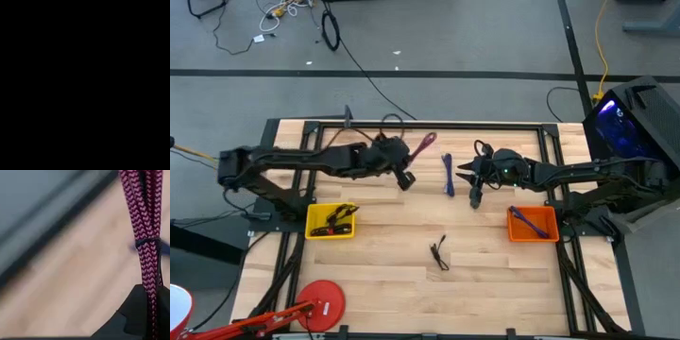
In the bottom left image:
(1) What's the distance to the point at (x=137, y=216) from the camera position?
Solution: Estimated at 9.1 cm.
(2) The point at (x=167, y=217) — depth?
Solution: 34.1 cm or so.
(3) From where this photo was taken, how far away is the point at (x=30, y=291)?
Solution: The point at (x=30, y=291) sits about 33.5 cm away.
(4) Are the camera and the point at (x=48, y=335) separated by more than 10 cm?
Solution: yes
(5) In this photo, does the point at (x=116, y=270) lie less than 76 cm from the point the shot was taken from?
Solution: yes
